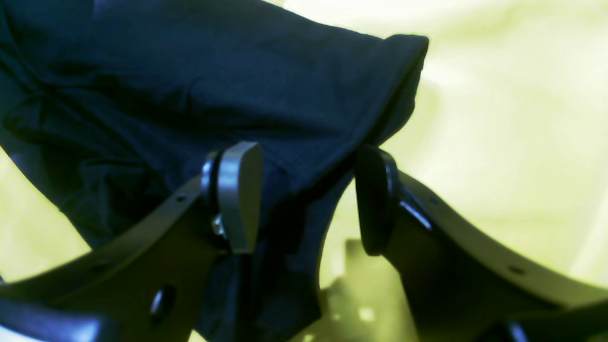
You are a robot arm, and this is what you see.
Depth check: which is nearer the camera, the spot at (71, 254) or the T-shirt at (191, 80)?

the T-shirt at (191, 80)

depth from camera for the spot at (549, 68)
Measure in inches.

about 6.4 in

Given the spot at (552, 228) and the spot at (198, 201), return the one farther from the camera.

the spot at (552, 228)

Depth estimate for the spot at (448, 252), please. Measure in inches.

about 2.5 in

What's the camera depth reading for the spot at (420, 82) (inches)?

about 6.8 in

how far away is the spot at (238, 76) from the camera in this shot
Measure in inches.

about 6.0 in

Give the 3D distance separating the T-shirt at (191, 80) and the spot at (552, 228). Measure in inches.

about 9.1 in

